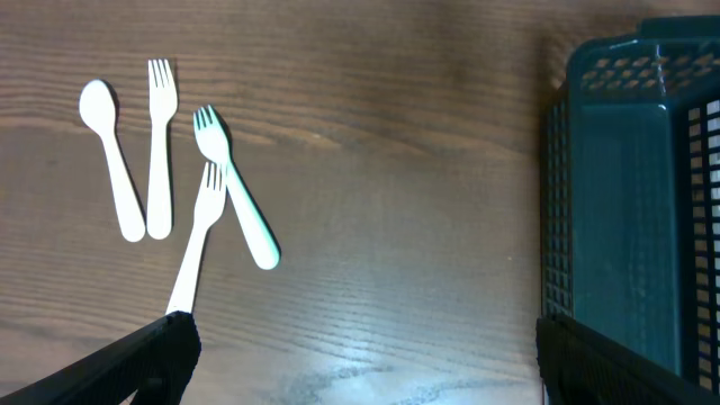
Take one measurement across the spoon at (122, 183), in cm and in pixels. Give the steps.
Physical size ≈ 15.9 cm
Edge pixels: (88, 84), (142, 238)
Size in pixels = √((142 - 88)² + (238 - 84)²) = 163 px
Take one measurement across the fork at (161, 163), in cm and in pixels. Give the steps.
Physical size ≈ 16.9 cm
Edge pixels: (161, 239), (163, 60)
Size in pixels = √((163 - 161)² + (239 - 60)²) = 179 px
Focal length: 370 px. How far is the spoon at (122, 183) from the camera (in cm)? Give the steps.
Depth = focal length · physical size / size in pixels = 370 · 15.9 / 163 = 36.1 cm
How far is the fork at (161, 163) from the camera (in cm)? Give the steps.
Depth = focal length · physical size / size in pixels = 370 · 16.9 / 179 = 34.9 cm
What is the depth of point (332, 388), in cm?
31.0
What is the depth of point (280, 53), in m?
0.33
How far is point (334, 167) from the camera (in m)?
0.32
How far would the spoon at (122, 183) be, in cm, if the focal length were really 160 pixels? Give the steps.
Depth = focal length · physical size / size in pixels = 160 · 15.9 / 163 = 15.6 cm
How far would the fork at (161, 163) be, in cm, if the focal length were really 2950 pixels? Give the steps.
Depth = focal length · physical size / size in pixels = 2950 · 16.9 / 179 = 278.5 cm
